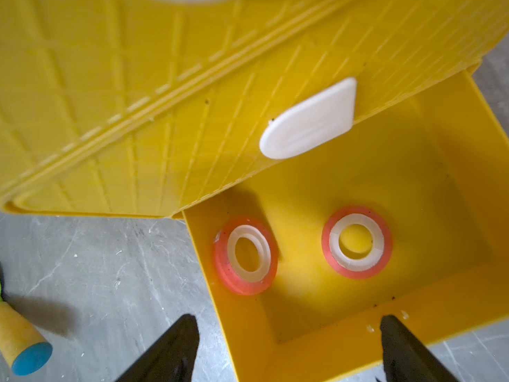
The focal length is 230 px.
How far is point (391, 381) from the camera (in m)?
0.085
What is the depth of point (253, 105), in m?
0.071
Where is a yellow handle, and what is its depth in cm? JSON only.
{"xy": [25, 349], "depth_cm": 20.2}
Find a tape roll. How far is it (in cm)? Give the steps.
Location: (361, 268)
Endpoints: (322, 242), (392, 242)
Apparent size = 392 − 322 = 70 px
Physical size ≈ 5.2 cm
Distance from the camera = focal length × physical size / apparent size = 230 × 5.2 / 70 = 17.1 cm
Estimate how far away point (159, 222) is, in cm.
22.6
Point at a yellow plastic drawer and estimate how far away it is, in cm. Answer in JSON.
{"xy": [486, 259], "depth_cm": 16.6}
